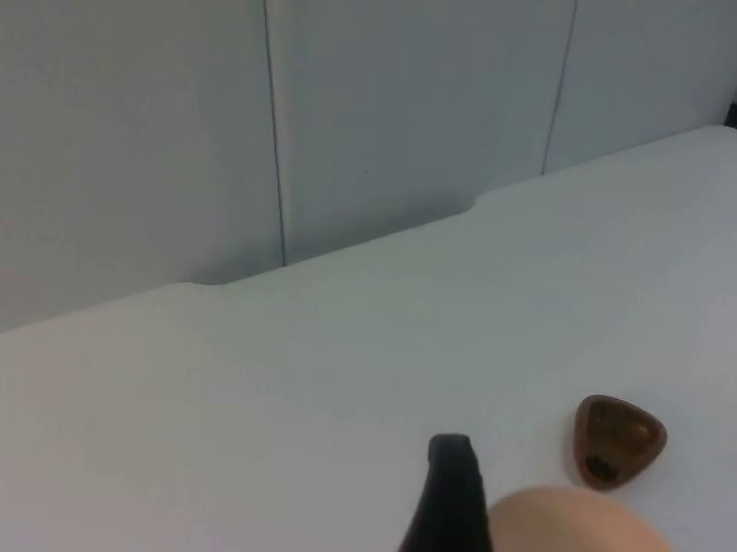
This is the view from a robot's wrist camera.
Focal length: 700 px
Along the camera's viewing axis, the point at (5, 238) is 0.66 metres out.
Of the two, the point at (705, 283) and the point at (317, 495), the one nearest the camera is the point at (317, 495).
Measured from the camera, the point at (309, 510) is 0.56 metres away.
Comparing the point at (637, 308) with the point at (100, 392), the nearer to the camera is the point at (100, 392).
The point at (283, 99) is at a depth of 0.72 metres.
